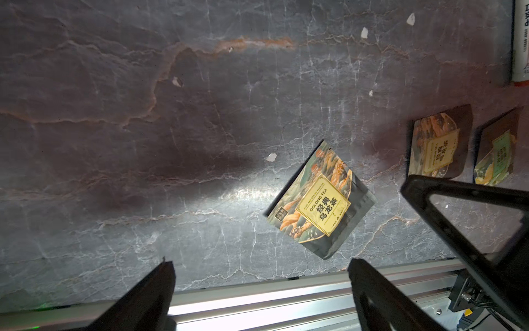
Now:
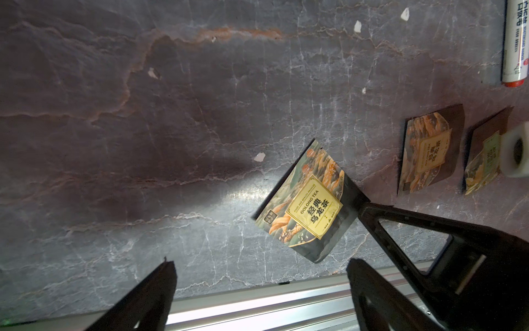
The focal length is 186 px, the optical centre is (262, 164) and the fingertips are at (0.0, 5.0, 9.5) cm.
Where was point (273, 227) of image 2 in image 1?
[284, 223]
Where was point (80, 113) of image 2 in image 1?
[114, 119]
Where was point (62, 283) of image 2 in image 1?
[95, 271]
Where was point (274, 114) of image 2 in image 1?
[285, 117]
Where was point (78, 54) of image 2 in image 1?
[113, 66]
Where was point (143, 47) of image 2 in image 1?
[168, 58]
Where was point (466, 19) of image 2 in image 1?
[473, 22]
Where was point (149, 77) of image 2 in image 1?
[173, 85]
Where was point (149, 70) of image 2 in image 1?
[173, 79]
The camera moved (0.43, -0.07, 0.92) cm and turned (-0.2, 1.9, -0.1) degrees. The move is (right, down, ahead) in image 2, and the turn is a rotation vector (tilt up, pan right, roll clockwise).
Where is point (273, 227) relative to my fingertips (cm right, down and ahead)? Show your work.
Same point in image 1: (284, 223)
Lens distortion: small
With the camera's turn undone = (284, 223) rotated by (0.2, -1.9, 0.1) degrees = (278, 222)
Parallax in x = 278 - 273 = 5 px, too small to triangulate
Depth ≈ 15.5 cm
Right of the camera ≈ 0.9 cm
Down from the camera ≈ 4.9 cm
From the fingertips = (right, down, depth) - fingertips = (0.9, 4.9, 15.5) - (0.0, 5.0, 9.5) = (0.9, -0.1, 6.0) cm
Is that point where the fingertips would close? no
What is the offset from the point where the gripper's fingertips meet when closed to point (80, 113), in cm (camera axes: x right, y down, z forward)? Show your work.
Same point in image 1: (114, 119)
Lens distortion: small
With the camera's turn undone = (114, 119) rotated by (0.2, -1.9, 0.1) degrees = (104, 117)
Parallax in x = 104 - 80 = 24 px
Pixels from centre = 104 - 262 = -158 px
Depth = (focal length × move right - pixels from centre × move ahead) / parallax = (186 × 0.43 - (-158) × 0.92) / 24 = (79.98 - (-145.36)) / 24 = 225.34 / 24 = 9.4 cm
Right of the camera ≈ -9.2 cm
Down from the camera ≈ -2.4 cm
From the fingertips = (right, down, depth) - fingertips = (-9.2, -2.4, 9.4) - (0.0, 5.0, 9.5) = (-9.2, -7.4, -0.1) cm
Is that point where the fingertips would close? no
